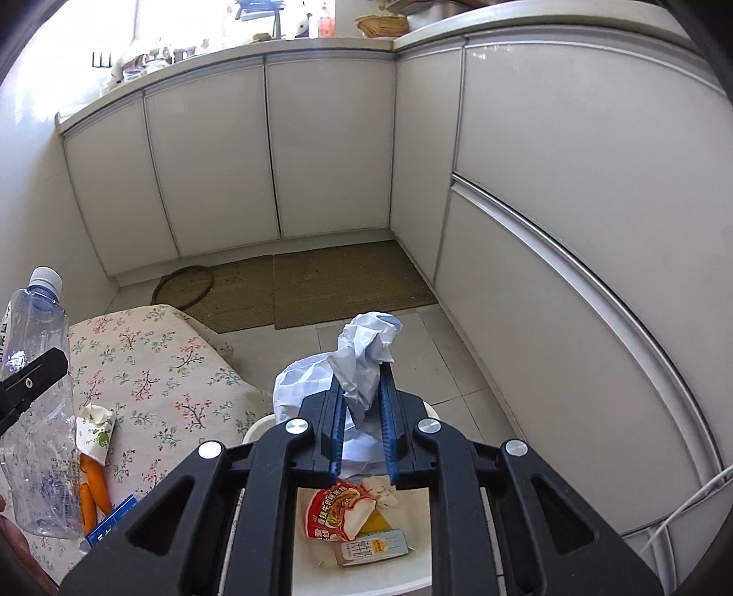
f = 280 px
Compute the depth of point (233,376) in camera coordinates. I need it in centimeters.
35.9 cm
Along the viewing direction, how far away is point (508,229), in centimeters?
41.6 cm
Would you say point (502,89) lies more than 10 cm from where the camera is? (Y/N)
Y
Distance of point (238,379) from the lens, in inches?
14.1 in
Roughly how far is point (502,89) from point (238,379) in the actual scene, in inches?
24.2 in
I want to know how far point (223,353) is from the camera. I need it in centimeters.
60.0 cm
